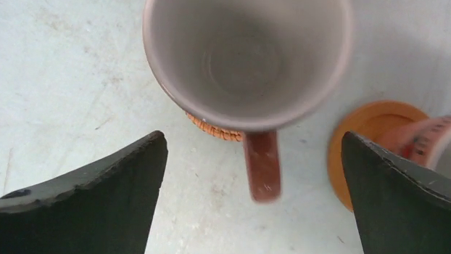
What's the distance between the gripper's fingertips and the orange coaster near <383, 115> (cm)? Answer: Estimated at 12.4 cm.
